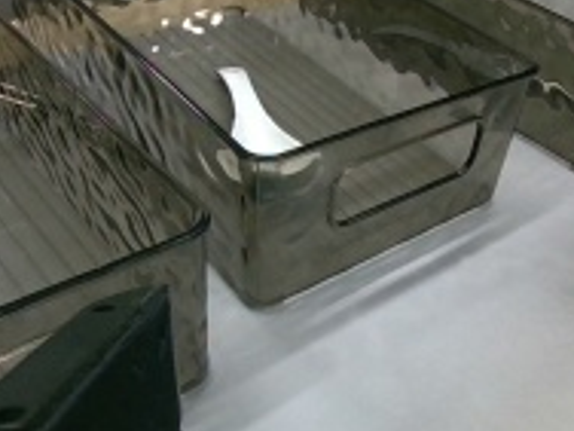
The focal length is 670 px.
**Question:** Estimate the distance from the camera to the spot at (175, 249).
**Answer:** 19.5 cm

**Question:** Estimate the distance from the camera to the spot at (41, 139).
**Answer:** 31.4 cm

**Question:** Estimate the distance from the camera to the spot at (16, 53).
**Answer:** 29.5 cm

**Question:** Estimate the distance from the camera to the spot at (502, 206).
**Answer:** 33.7 cm

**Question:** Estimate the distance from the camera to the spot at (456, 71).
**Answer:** 33.8 cm

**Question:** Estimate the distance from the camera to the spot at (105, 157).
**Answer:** 25.5 cm

